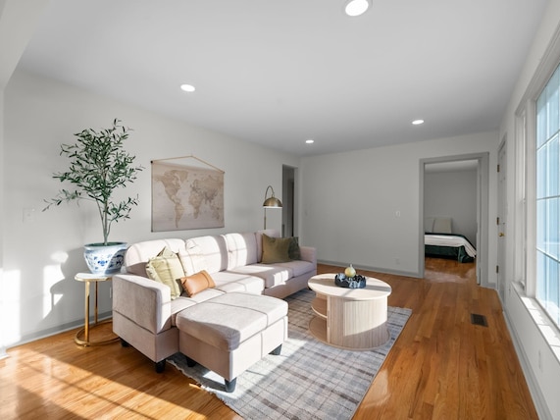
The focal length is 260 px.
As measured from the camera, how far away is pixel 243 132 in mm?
4160

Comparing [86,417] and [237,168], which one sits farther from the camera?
[237,168]

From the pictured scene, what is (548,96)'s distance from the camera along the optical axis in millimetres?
1916

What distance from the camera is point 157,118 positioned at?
10.8ft

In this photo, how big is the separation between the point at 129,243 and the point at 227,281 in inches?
49.3

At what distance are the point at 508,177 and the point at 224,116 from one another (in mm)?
3393

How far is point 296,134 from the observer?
4282mm

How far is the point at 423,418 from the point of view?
1561 mm

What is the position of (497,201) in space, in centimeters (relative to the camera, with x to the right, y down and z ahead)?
(326, -12, 399)

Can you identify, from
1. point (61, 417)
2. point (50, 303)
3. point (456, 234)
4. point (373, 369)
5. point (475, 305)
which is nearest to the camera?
point (61, 417)

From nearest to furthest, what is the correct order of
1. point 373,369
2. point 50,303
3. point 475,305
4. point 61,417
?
point 61,417
point 373,369
point 50,303
point 475,305

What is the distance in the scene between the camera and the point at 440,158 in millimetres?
4590

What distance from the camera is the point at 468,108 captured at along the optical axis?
10.6ft

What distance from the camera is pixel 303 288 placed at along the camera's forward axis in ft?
12.8

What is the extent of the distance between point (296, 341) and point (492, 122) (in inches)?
157

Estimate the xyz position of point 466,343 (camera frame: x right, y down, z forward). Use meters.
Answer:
(1.72, 1.24, 2.45)

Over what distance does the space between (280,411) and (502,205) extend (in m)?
3.72

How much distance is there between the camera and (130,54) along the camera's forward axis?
2.04 metres

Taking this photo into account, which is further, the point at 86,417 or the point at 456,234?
the point at 456,234

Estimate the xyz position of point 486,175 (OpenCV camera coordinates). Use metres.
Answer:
(3.27, -0.55, 4.21)

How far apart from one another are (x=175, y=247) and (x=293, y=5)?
2429 mm

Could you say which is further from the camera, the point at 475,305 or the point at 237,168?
the point at 237,168

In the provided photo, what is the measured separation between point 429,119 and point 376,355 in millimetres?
3064
